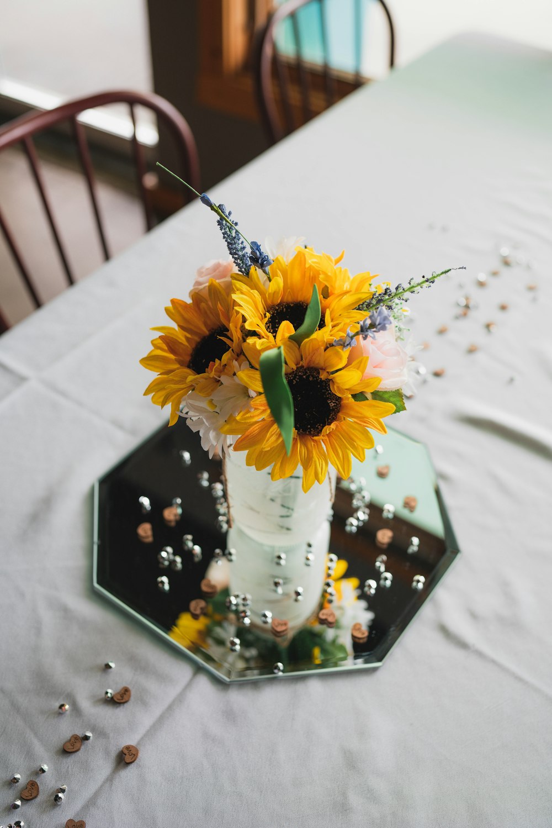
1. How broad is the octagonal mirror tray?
30.9 cm
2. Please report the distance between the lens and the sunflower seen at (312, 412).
67.6 cm
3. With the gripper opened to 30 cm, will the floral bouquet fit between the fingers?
Yes
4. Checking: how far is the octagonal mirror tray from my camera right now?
93.0 cm
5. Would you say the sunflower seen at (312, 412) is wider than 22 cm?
No
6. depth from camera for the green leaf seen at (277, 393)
61.7 cm
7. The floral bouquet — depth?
66.5 cm
